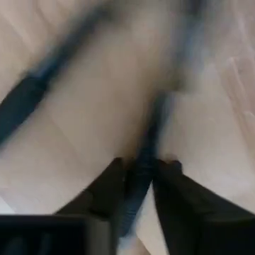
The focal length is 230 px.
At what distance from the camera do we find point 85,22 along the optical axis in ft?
0.280

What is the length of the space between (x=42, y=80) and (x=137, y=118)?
43 millimetres

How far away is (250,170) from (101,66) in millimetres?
81

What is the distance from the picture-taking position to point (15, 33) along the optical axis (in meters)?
0.086

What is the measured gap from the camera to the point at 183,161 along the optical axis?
0.342ft

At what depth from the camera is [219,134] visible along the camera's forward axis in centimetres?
10.0

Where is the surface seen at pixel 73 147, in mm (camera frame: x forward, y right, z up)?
(103, -25, -9)

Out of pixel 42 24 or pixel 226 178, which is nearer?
pixel 42 24

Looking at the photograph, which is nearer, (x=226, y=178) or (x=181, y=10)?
(x=181, y=10)

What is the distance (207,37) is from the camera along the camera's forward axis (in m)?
0.086

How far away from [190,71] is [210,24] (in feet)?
0.059

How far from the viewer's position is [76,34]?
0.087m

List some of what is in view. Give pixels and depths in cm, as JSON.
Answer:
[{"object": "dark pen", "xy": [145, 153], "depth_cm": 10.1}]

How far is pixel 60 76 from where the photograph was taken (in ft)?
0.301

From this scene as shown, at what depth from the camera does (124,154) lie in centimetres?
10.4

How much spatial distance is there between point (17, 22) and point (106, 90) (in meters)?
0.043

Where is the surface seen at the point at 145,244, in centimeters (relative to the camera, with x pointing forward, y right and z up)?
(12.3, 1.0, -6.3)
